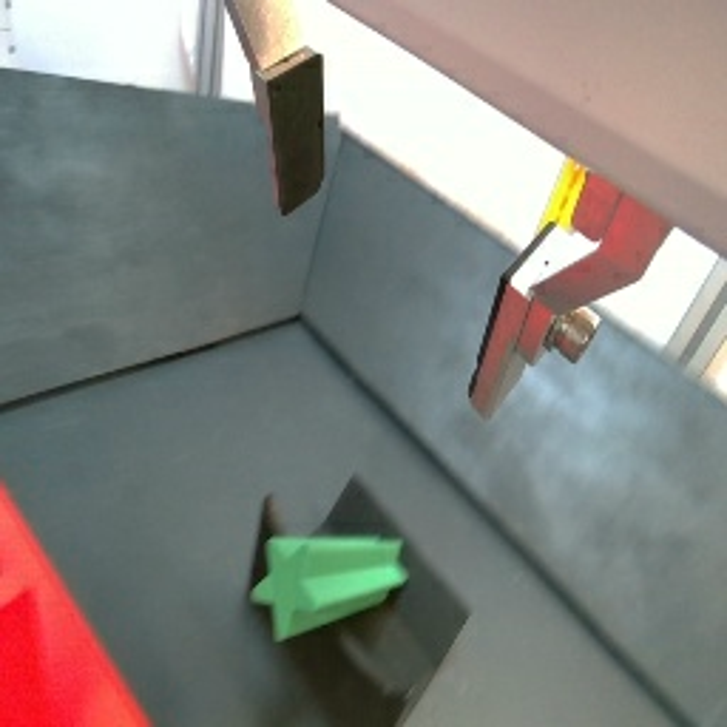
The spot at pixel x=29, y=413 is at a depth of 359 millimeters.
Of the spot at pixel x=154, y=447 and the spot at pixel x=316, y=319, the one in front from the camera's view is the spot at pixel x=154, y=447.
Of the pair the spot at pixel x=328, y=489 and the spot at pixel x=339, y=594, the one farther out is the spot at pixel x=328, y=489.
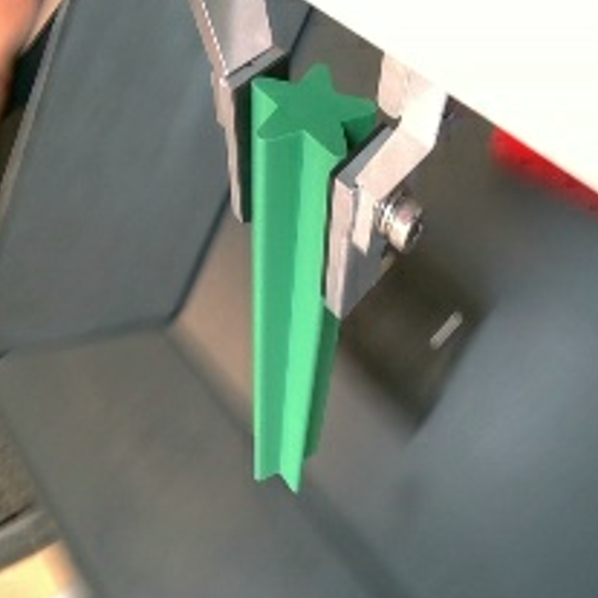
The spot at pixel x=238, y=44 is at a depth of 127 millimeters.
Of the spot at pixel x=325, y=44 and the spot at pixel x=394, y=186, the one in front from the camera's view is the spot at pixel x=394, y=186.
Of the pair the spot at pixel x=203, y=122 and the spot at pixel x=21, y=579, the one farther out is the spot at pixel x=21, y=579.
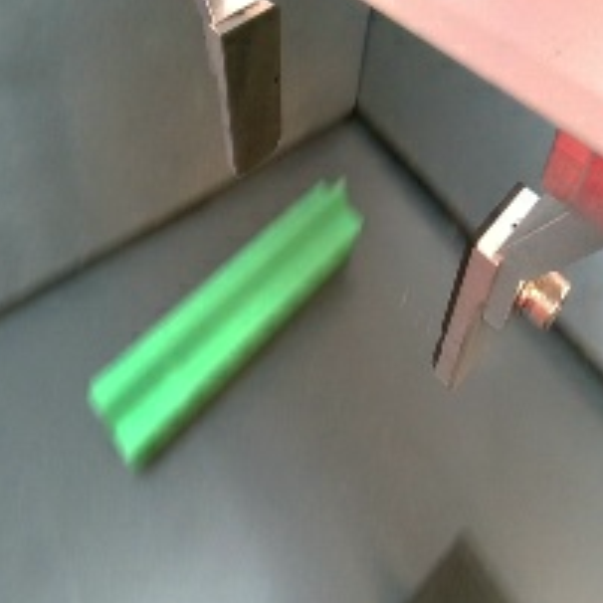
The spot at pixel x=267, y=76 is at a depth of 142 millimeters.
Of the spot at pixel x=431, y=189 and the spot at pixel x=153, y=580, the one in front from the camera's view is the spot at pixel x=153, y=580.
Of the pair the spot at pixel x=88, y=449 and the spot at pixel x=491, y=153, the one farther out is the spot at pixel x=491, y=153.
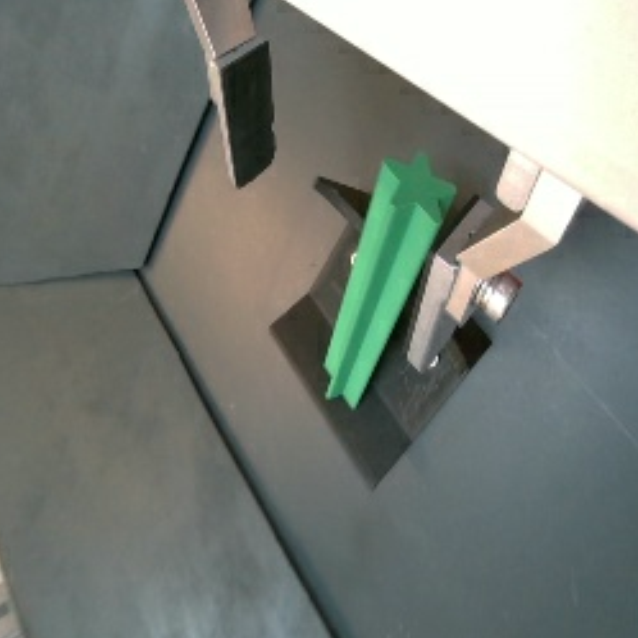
The spot at pixel x=88, y=313 is at a depth of 430 millimeters.
Of the spot at pixel x=229, y=490 and the spot at pixel x=577, y=413, the one in front from the camera's view is the spot at pixel x=577, y=413.
Of the pair the spot at pixel x=234, y=114 and the spot at pixel x=585, y=234, the one farther out is the spot at pixel x=585, y=234.
